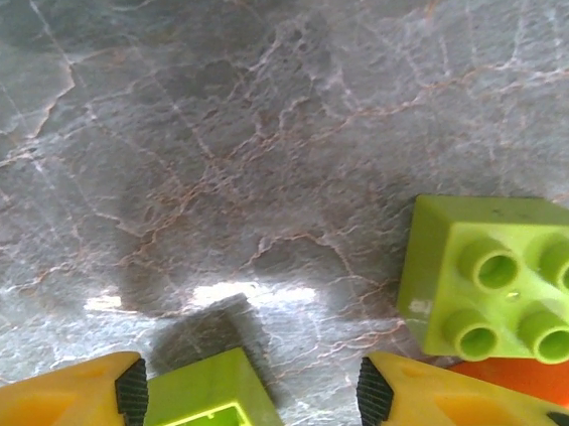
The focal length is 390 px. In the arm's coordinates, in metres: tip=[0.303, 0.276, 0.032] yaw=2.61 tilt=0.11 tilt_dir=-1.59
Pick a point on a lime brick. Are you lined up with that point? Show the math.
Lime brick: at (484, 289)
Where the gripper would land: (255, 331)
Offset right in the picture: about 0.046 m
Offset up in the picture: about 0.027 m
Picture right, in the arm's axes = (cos(yaw), sin(yaw)) = (cos(2.61), sin(2.61)) = (-0.862, 0.507)
Picture up, in the arm's axes = (-sin(yaw), cos(yaw)) = (-0.507, -0.862)
Move = offset right * picture right + offset up * picture up = 0.046 * (-0.862, 0.507) + 0.027 * (-0.507, -0.862) = (-0.053, 0.000) m
New position = tip + move = (0.303, 0.276) + (-0.053, 0.000) = (0.250, 0.276) m
Distance to move = sqrt((-0.053)^2 + 0.000^2) = 0.053 m
Lined up (within 0.02 m)? 0.053 >= 0.02, so no
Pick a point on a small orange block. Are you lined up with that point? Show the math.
Small orange block: at (545, 381)
Where the gripper would land: (255, 331)
Offset right in the picture: about 0.073 m
Offset up in the picture: about -0.005 m
Picture right, in the arm's axes = (cos(yaw), sin(yaw)) = (cos(2.61), sin(2.61)) = (-0.862, 0.507)
Picture up, in the arm's axes = (-sin(yaw), cos(yaw)) = (-0.507, -0.862)
Move = offset right * picture right + offset up * picture up = 0.073 * (-0.862, 0.507) + (-0.005) * (-0.507, -0.862) = (-0.060, 0.041) m
New position = tip + move = (0.303, 0.276) + (-0.060, 0.041) = (0.243, 0.317) m
Distance to move = sqrt((-0.060)^2 + 0.041^2) = 0.073 m
Lined up (within 0.02 m)? 0.073 >= 0.02, so no
